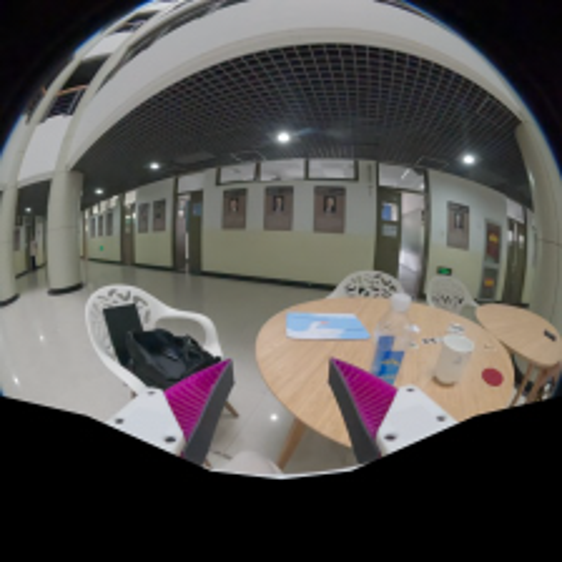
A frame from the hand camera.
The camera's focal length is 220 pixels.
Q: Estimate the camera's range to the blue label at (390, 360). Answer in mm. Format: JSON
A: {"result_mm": 312}
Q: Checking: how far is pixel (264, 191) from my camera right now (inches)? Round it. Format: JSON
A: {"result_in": 167}
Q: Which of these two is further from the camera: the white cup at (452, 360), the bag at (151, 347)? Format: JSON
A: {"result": "bag"}
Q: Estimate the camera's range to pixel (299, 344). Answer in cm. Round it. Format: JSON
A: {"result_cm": 59}
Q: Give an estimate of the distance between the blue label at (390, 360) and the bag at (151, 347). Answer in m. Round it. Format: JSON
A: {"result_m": 0.88}
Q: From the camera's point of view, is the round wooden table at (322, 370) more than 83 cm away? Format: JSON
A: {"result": false}
